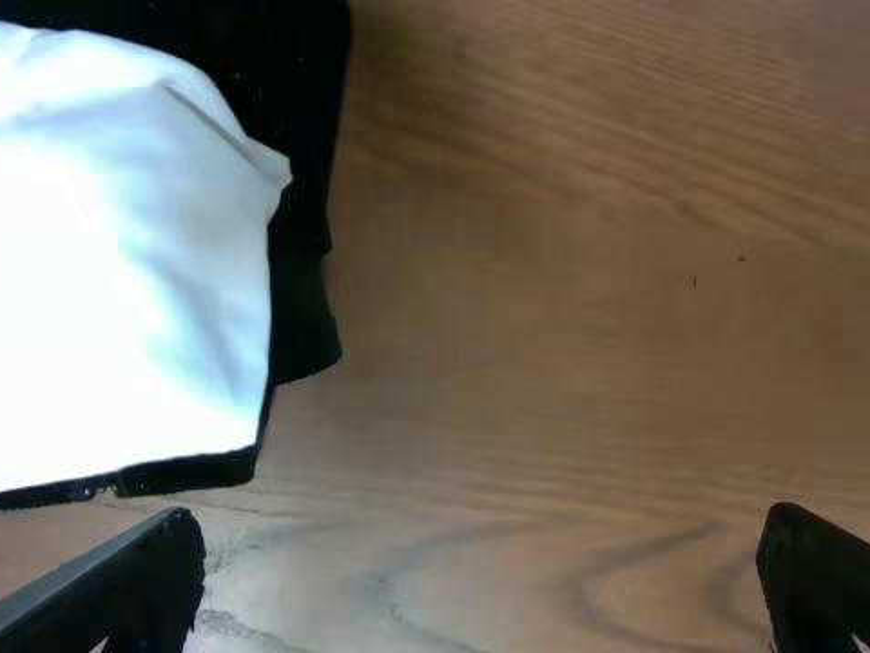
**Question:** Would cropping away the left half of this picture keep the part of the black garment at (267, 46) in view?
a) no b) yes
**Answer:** a) no

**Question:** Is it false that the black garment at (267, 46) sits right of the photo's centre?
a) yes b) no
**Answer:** a) yes

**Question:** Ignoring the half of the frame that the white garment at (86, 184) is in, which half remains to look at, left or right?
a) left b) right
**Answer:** b) right

